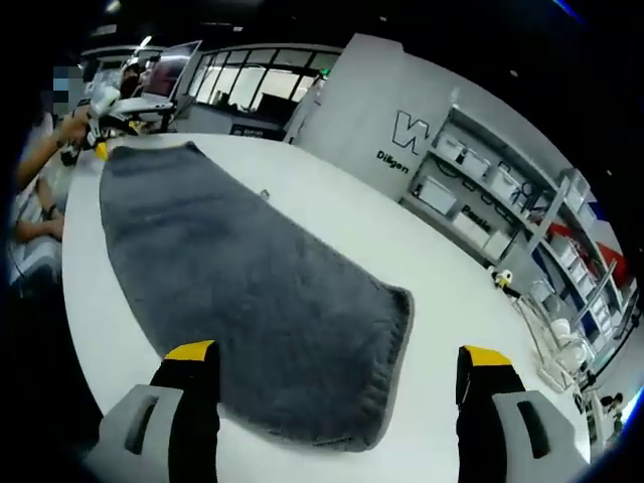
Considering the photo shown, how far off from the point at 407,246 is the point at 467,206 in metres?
2.288

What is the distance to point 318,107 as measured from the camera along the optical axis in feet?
8.004

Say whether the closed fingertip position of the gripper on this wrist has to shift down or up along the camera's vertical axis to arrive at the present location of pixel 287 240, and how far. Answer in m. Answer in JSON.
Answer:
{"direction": "up", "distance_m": 0.071}

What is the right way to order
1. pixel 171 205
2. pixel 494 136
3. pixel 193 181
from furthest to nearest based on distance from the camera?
1. pixel 494 136
2. pixel 193 181
3. pixel 171 205

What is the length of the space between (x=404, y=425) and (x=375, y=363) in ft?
0.266

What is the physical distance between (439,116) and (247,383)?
296.7 centimetres

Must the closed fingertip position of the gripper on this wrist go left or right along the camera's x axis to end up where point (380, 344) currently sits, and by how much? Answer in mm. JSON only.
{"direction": "right", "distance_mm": 45}

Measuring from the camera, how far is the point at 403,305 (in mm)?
306

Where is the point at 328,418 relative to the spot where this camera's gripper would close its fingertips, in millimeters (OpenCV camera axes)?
(-16, 81, 6)

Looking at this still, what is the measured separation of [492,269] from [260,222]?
6.165ft

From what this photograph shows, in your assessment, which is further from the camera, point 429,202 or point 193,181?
point 429,202

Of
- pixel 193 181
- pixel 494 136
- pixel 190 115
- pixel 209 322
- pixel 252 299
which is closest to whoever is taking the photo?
pixel 209 322

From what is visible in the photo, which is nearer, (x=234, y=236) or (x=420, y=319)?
(x=234, y=236)

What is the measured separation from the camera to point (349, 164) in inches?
106.63

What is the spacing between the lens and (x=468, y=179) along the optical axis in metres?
2.146

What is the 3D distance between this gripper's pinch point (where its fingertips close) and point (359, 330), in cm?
12.3

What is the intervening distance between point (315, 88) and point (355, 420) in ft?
10.096

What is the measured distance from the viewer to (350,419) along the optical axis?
0.446 ft

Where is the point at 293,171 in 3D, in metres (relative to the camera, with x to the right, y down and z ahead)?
(-0.141, -0.273, 0.690)

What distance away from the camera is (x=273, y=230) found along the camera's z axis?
1.101 ft

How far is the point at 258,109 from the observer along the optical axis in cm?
340.9

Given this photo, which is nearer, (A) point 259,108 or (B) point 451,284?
(B) point 451,284

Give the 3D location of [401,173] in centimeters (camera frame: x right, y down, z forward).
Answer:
(86.5, -98.6, 250.3)

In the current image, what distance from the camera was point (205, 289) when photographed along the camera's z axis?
191 millimetres

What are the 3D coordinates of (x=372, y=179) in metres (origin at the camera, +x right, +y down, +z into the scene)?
(0.510, -0.942, 2.682)

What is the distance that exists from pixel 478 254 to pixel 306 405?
2.800 meters

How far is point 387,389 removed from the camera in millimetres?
165
